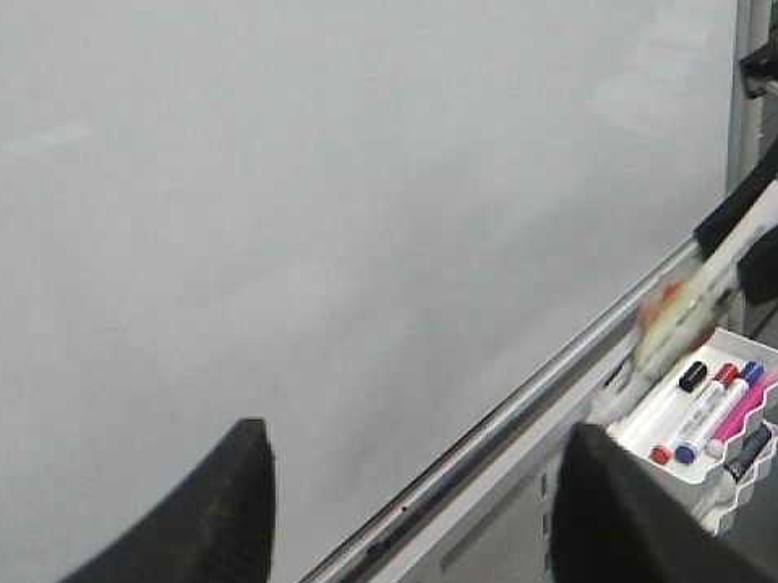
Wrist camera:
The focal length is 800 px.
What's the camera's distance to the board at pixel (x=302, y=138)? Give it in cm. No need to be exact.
roughly 33 cm
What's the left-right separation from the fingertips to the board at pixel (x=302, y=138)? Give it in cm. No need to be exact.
4 cm left
